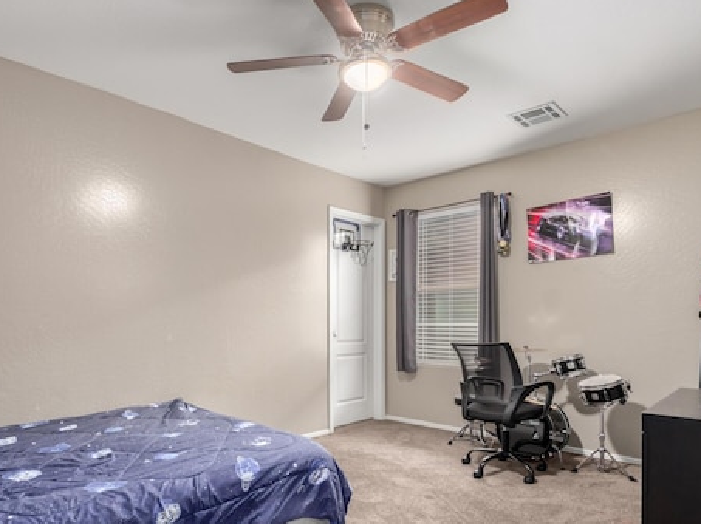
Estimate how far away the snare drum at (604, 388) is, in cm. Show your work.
Opposite edges: (579, 391), (630, 388)
Real size: about 36.7 cm
Apparent size = sqrt((630 - 579)^2 + (391 - 388)^2) = 51 px
Focal length: about 460 px
Depth = focal length * real size / apparent size = 460 * 36.7 / 51 = 331.0 cm
